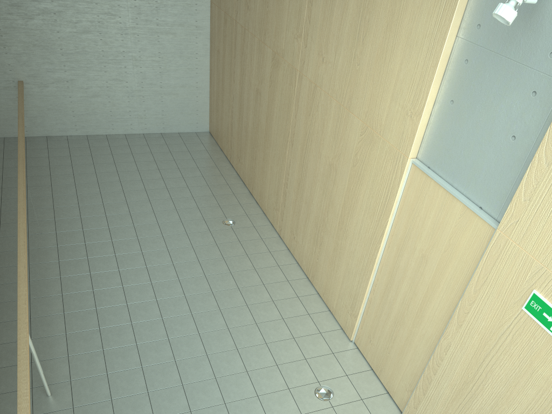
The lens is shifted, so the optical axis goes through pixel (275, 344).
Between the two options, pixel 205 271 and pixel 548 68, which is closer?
pixel 548 68

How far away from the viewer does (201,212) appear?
6.64 m

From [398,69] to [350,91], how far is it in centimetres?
73

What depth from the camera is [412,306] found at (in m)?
3.95

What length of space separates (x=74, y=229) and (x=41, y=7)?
3.57 metres

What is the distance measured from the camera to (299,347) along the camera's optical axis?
16.0ft

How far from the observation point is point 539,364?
283 cm

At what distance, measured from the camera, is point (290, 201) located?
19.2 feet

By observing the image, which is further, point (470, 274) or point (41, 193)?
point (41, 193)

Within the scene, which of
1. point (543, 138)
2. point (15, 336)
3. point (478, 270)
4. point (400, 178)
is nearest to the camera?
point (543, 138)

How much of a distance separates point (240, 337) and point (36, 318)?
6.97 ft

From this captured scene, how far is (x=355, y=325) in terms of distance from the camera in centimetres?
488

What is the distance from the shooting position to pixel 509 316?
2978 millimetres

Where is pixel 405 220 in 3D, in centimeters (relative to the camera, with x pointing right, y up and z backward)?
(108, 103, -383)

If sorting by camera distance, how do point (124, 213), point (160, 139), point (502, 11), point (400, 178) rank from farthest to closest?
point (160, 139) → point (124, 213) → point (400, 178) → point (502, 11)

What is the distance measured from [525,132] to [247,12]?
4.92 metres

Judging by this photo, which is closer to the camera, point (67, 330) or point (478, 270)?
point (478, 270)

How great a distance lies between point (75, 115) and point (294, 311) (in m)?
5.62

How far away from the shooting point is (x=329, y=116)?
4598 mm

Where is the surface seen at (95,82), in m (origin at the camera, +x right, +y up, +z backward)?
(-2.98, 4.31, -7.55)

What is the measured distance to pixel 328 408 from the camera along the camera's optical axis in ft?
14.3

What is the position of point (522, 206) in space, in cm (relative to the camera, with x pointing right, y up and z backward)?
(148, 83, -275)

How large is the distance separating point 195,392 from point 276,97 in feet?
12.7
